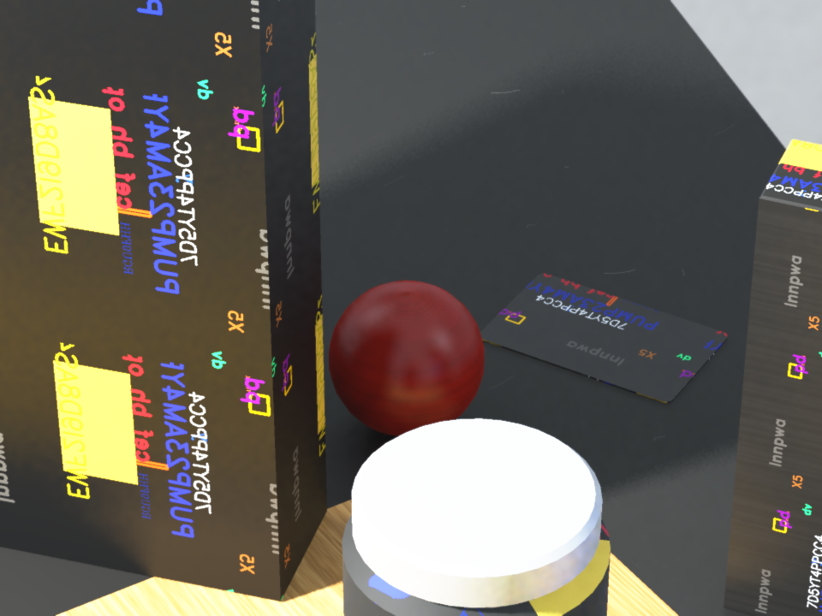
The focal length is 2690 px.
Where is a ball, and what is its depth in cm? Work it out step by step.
Position in the image: (406, 357)
Edges: (332, 377), (479, 333)
Apparent size = √((479 - 332)² + (377 - 333)²) = 153 px
True size ≈ 5.7 cm
Depth = focal length × true size / apparent size = 2690 × 5.7 / 153 = 100.2 cm
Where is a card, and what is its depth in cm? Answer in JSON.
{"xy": [604, 337], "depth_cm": 106.9}
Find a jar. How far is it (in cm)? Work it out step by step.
Position in the image: (475, 526)
Edges: (350, 517), (600, 517)
Apparent size = 600 - 350 = 250 px
True size ≈ 7.1 cm
Depth = focal length × true size / apparent size = 2690 × 7.1 / 250 = 76.4 cm
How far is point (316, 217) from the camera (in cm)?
90.2
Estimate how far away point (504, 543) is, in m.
0.75
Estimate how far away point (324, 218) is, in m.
1.14
